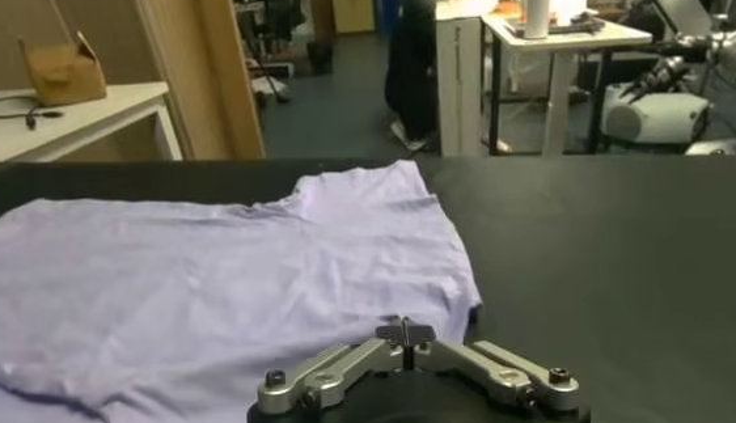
The distance separating the surface at (131,75) and the surface at (77,28) is roughly 0.32 meters.
The camera's distance to the surface at (131,75) comes out to 2.04 meters.
The depth of the surface at (77,28) is 2.04 meters.
From the viewpoint of this photo, the surface at (270,100) is 4.24 meters away.
The surface at (689,379) sits 0.25 meters from the camera.
Looking through the camera, the surface at (669,233) is about 0.38 meters away.
The surface at (397,127) is at a depth of 2.88 meters.
